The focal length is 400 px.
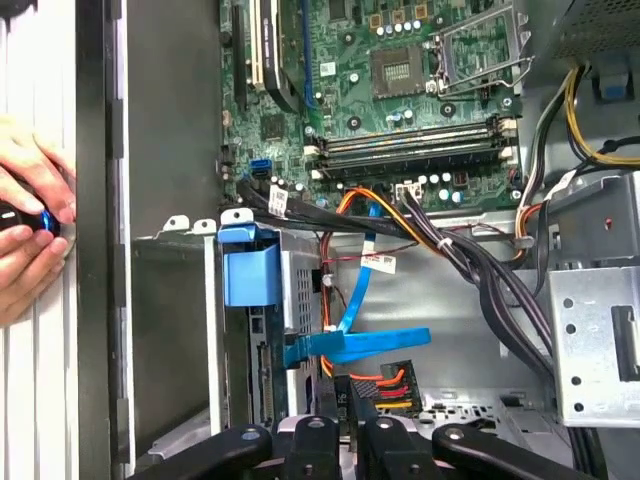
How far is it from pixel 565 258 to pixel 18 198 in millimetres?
439

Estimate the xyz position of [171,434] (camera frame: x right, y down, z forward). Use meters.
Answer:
(-0.084, 0.109, 0.227)

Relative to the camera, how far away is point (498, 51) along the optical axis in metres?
0.31

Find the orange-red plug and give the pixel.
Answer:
[385,386]

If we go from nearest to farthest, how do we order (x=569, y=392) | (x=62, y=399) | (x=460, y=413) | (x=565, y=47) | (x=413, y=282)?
(x=569, y=392) < (x=565, y=47) < (x=460, y=413) < (x=413, y=282) < (x=62, y=399)

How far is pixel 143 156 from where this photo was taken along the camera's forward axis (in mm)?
237

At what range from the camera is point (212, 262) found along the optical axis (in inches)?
7.96

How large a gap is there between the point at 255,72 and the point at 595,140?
0.28 m

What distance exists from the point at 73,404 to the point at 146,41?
14.11 inches

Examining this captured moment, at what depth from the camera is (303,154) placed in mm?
339

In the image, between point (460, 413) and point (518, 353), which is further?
point (460, 413)

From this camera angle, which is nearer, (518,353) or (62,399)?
(518,353)

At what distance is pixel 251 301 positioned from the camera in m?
0.19

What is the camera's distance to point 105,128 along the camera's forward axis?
0.20 meters

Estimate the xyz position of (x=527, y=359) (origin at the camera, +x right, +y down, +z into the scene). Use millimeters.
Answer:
(102, 56, 191)

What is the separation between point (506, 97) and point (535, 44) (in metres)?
0.04

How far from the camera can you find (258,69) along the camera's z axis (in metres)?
0.34

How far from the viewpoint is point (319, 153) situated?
32.1 centimetres
